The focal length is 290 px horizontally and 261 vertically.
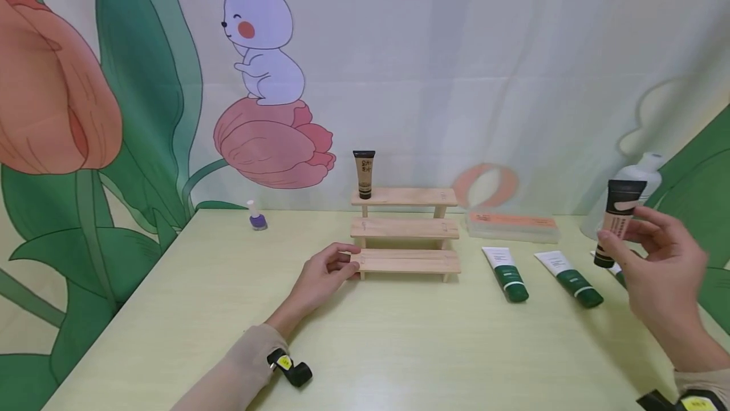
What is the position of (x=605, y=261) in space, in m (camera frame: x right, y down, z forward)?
(0.334, 0.086, 0.409)

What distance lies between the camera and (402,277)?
0.55 metres

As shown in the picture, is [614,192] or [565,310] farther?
[565,310]

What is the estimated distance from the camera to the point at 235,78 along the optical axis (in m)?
0.49

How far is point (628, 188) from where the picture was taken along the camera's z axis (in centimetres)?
36.6

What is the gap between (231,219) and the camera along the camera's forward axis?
2.340 feet

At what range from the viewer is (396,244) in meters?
0.65

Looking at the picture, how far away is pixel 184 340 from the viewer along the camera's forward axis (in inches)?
17.86

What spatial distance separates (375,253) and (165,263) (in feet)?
1.42

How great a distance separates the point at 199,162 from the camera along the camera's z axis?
631 millimetres

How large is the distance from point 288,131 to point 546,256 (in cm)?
57.1

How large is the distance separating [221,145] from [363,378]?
0.53 m

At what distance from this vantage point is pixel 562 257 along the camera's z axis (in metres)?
0.57

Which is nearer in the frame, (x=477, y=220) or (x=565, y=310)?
(x=565, y=310)

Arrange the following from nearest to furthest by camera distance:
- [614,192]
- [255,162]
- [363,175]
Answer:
[614,192] → [363,175] → [255,162]

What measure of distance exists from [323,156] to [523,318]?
490mm

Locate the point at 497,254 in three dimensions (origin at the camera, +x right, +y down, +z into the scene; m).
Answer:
(0.262, 0.106, 0.581)

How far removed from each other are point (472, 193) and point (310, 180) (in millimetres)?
365

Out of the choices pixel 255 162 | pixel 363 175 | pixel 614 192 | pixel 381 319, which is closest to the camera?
pixel 614 192

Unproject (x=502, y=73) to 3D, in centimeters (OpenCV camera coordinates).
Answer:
(22.7, -24.3, 48.5)

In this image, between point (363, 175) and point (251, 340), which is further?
point (363, 175)

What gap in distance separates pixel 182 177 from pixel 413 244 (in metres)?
0.55

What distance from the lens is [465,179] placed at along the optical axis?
0.64m
